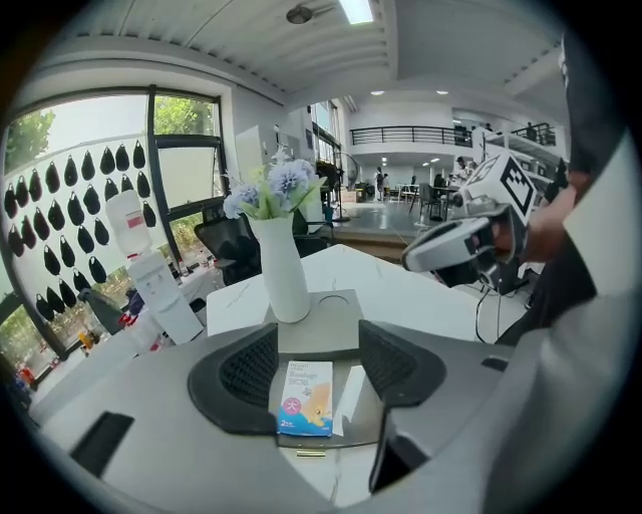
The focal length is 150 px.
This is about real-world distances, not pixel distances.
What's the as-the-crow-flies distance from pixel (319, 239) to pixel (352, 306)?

104.6 centimetres

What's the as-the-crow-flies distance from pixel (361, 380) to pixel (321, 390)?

7.4 centimetres

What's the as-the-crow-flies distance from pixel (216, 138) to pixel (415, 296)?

258.8 centimetres

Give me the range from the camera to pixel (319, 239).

137.3 centimetres

